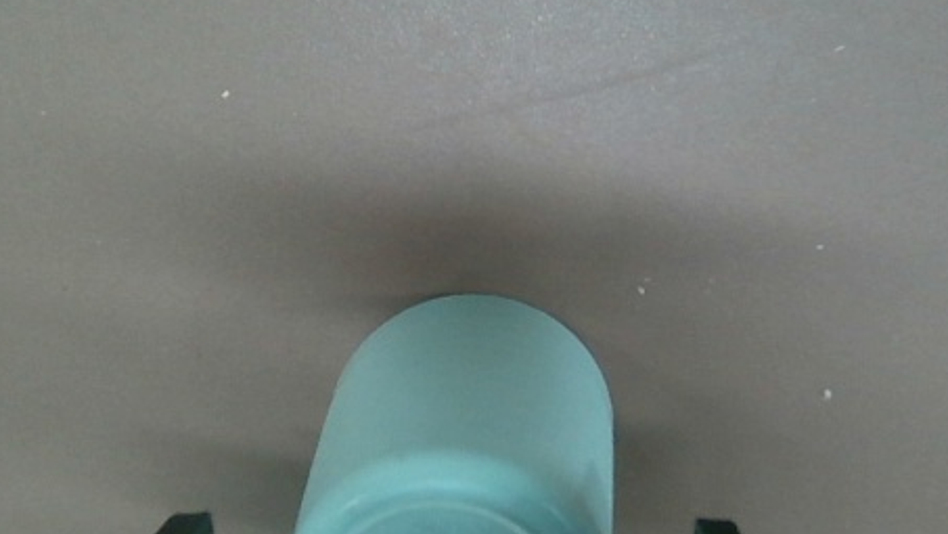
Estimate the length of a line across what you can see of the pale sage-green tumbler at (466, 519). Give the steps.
Real span ≈ 5.3 cm
Endpoints: (302, 510), (609, 528)
Span in pixels = √((609 - 302)² + (528 - 510)²) = 308 px
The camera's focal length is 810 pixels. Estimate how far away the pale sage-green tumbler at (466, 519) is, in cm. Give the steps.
Distance = focal length × real span / span in pixels = 810 × 5.3 / 308 = 13.9 cm
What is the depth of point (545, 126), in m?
0.204
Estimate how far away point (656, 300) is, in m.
0.211
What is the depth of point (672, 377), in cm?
21.4
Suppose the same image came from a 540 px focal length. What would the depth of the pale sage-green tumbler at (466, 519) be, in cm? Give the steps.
Distance = focal length × real span / span in pixels = 540 × 5.3 / 308 = 9.3 cm
